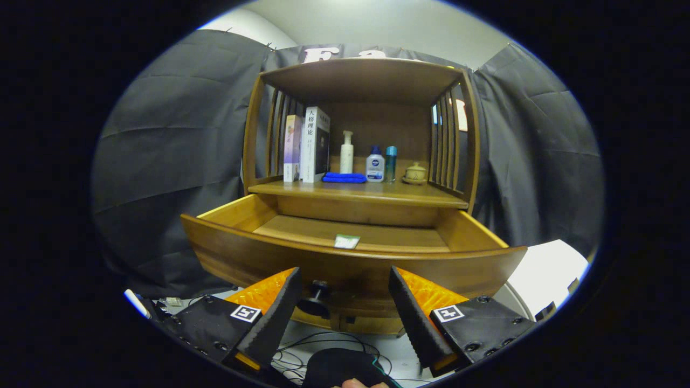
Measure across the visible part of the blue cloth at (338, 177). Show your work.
Physical size ≈ 13.3 cm
Opposite edges: (323, 177), (366, 178)
Size in pixels = √((366 − 323)² + (178 − 177)²) = 43 px
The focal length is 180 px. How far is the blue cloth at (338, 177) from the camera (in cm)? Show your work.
Depth = focal length × physical size / size in pixels = 180 × 13.3 / 43 = 55.7 cm
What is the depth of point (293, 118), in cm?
47.1
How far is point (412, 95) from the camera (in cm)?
48.8
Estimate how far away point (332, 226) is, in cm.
46.3
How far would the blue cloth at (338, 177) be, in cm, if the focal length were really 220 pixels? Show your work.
Depth = focal length × physical size / size in pixels = 220 × 13.3 / 43 = 68.0 cm
